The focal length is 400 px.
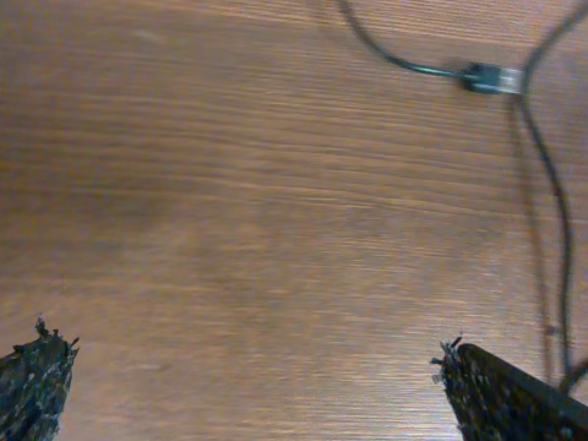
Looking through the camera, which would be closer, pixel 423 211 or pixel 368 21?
pixel 423 211

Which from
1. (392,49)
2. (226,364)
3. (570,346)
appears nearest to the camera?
(226,364)

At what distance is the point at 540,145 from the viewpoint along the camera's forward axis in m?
0.228

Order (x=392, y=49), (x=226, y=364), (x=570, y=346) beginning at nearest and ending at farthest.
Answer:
(x=226, y=364) < (x=570, y=346) < (x=392, y=49)

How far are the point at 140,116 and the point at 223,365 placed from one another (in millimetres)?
132

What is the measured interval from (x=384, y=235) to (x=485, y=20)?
5.84 inches

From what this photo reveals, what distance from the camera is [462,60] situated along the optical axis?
0.234 m

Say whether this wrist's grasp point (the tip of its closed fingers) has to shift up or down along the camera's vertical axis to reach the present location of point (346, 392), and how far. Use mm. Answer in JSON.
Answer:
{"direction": "down", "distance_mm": 47}

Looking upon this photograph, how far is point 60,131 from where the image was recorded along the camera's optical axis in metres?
0.196

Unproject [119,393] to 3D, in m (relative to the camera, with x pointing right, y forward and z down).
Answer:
(-0.079, 0.174, 0.078)

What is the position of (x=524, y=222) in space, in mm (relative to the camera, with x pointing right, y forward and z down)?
(122, 217, 1)

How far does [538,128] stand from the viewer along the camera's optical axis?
0.230 m

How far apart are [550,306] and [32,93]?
0.947ft

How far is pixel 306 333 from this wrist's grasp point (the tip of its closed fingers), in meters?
0.098

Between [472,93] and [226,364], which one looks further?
[472,93]

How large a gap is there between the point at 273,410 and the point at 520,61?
0.771 ft

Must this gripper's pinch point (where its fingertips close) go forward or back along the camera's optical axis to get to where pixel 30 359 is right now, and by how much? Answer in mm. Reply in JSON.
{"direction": "back", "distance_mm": 19}

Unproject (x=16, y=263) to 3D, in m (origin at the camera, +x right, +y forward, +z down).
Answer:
(-0.132, 0.179, 0.021)

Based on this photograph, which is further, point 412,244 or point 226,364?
point 412,244

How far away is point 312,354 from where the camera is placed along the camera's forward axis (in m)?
0.189

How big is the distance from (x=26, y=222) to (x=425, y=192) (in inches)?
7.94

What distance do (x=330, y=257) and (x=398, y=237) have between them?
1.47 inches

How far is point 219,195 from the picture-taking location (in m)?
0.199

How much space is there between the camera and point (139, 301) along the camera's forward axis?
183 mm

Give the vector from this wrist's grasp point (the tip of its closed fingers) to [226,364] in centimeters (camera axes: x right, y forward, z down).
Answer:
(-2.4, 8.8, 3.3)

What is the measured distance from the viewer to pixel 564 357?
20.4 cm

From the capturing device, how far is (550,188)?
22.3 centimetres
